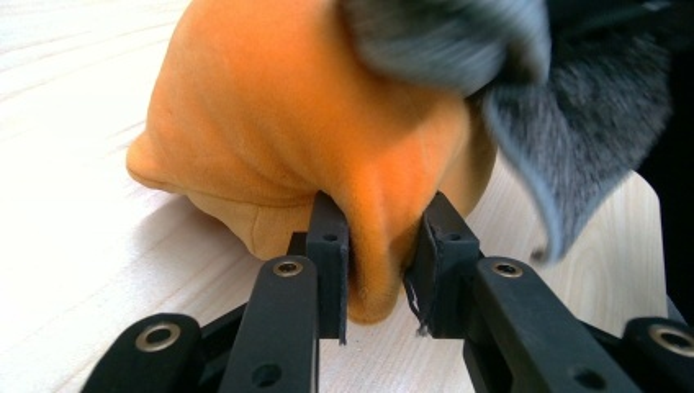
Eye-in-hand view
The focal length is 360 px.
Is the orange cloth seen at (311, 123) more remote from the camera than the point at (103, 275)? No.
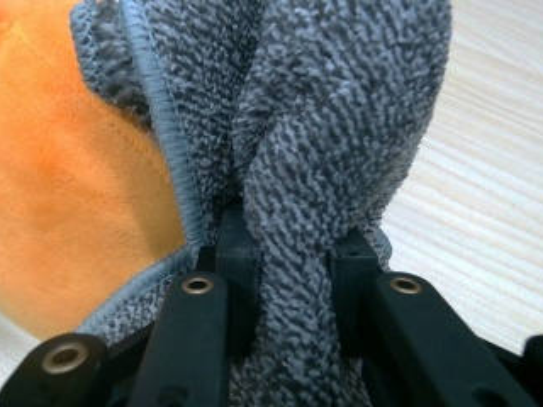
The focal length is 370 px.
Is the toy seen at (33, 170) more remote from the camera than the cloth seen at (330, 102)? Yes.
